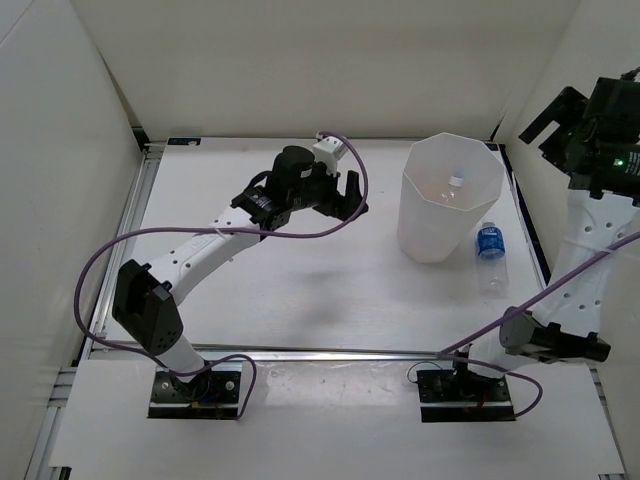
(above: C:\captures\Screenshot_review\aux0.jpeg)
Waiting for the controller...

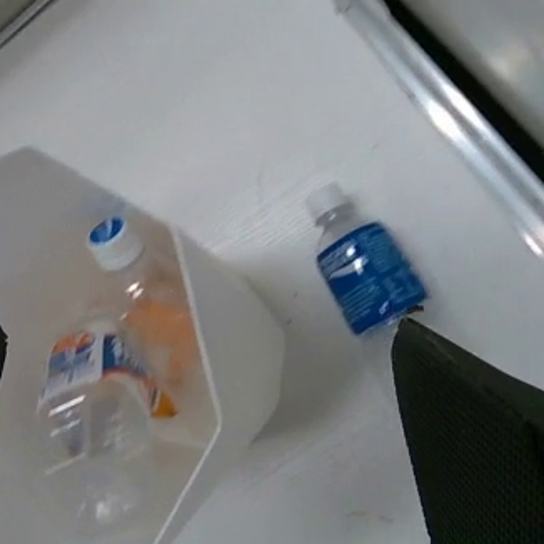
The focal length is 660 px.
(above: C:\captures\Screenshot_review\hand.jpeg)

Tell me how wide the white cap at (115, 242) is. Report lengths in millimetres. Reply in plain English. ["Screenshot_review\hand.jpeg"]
Width-wise, the white cap at (115, 242) comes in at 29 millimetres.

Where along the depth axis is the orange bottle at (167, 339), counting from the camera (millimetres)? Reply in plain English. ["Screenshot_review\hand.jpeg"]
The depth of the orange bottle at (167, 339) is 533 millimetres.

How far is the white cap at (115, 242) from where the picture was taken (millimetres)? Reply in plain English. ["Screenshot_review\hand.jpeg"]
The distance from the camera to the white cap at (115, 242) is 407 millimetres.

